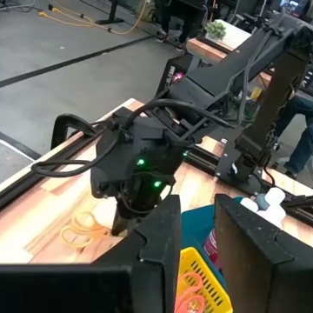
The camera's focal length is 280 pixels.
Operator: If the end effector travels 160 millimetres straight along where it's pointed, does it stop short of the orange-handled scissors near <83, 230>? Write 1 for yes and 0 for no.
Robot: 1
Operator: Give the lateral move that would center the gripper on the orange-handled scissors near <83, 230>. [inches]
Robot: For the orange-handled scissors near <83, 230>: 6.6 inches to the left.
